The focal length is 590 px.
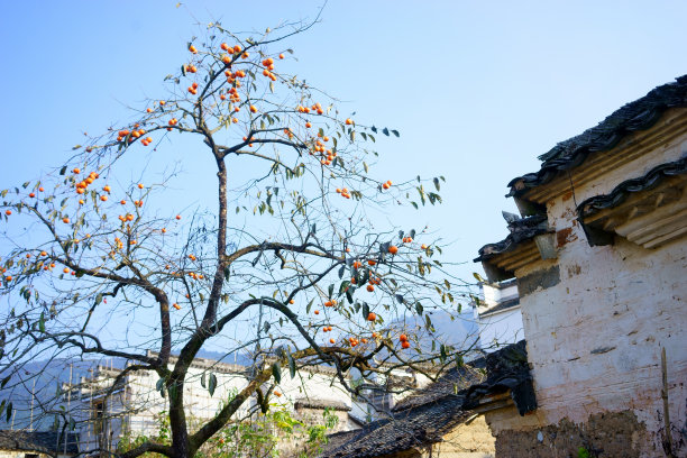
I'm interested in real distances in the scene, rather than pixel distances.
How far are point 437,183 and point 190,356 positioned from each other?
291 centimetres

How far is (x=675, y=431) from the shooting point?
3684 millimetres

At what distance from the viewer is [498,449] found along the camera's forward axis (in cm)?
508

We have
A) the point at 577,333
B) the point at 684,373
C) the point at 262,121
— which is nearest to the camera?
the point at 684,373

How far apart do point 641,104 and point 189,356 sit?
4.44m

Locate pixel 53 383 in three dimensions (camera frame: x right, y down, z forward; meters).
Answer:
(-2.77, 1.47, 5.66)

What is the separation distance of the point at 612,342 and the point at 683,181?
125 cm

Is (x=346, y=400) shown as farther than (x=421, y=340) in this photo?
Yes

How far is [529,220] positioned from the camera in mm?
5137

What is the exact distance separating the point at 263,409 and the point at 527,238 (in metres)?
3.06

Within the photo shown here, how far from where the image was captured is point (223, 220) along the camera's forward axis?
21.3 feet

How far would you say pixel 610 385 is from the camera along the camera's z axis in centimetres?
414

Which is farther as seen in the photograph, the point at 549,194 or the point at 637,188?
the point at 549,194

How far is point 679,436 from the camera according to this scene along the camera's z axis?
3654mm

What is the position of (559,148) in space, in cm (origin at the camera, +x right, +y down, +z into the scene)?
(179, -67, 493)

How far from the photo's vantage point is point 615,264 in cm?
428

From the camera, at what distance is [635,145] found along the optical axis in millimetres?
4277

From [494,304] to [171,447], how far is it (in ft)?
47.8

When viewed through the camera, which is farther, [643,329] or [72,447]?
[72,447]

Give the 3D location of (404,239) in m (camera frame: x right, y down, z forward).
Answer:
(0.56, 0.10, 5.39)

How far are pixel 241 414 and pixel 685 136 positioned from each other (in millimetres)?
11684

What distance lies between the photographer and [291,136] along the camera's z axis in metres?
6.64

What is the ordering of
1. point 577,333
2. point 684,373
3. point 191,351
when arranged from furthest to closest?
point 191,351
point 577,333
point 684,373
